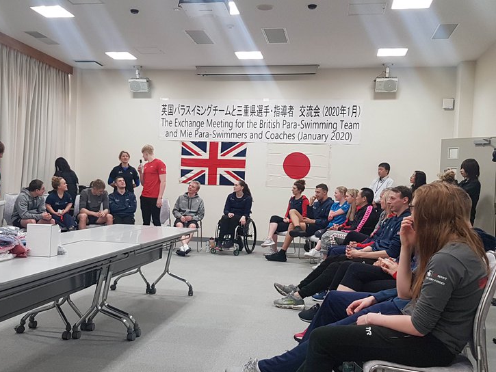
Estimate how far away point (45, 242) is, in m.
2.594
